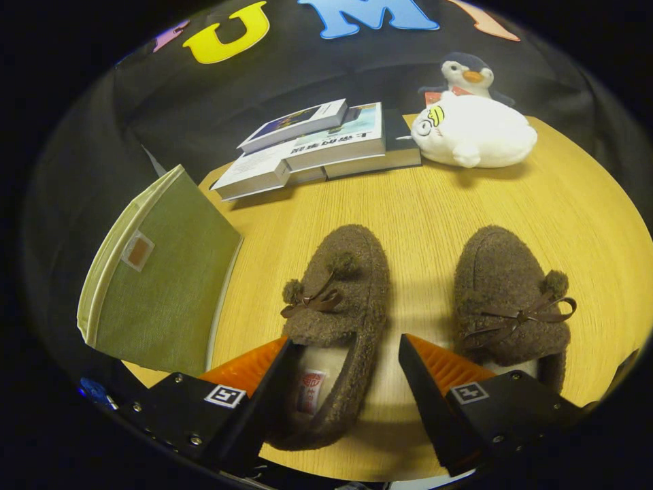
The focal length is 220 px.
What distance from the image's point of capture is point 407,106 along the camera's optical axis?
1.720ft

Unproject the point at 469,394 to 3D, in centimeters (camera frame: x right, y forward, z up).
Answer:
(5.4, 5.4, -6.7)

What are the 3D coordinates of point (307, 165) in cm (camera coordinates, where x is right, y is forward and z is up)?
(-3.4, 34.8, 15.0)

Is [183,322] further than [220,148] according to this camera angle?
No

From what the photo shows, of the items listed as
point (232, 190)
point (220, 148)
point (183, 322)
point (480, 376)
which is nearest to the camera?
point (480, 376)

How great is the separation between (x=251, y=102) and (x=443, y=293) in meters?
0.808

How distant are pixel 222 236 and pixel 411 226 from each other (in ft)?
0.885

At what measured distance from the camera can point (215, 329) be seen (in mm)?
268

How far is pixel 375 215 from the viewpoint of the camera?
11.18 inches

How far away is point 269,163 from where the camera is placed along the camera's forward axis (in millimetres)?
353

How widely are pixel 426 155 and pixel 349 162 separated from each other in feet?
0.400

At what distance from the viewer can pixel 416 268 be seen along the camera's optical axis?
0.216 m

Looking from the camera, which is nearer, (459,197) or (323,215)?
(459,197)

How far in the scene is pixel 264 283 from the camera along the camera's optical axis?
0.940 feet

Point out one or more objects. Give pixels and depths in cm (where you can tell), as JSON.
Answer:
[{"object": "olive-green fabric storage box", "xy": [161, 286], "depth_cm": 20.1}, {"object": "pale wood-grain round table", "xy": [423, 205], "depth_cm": 26.4}, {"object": "soft white plush seal", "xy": [477, 132], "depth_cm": 20.6}, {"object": "plush penguin", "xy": [468, 75]}]

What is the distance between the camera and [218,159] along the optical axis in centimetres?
78.1

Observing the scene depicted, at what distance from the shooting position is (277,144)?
412mm

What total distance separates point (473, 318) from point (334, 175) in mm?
322
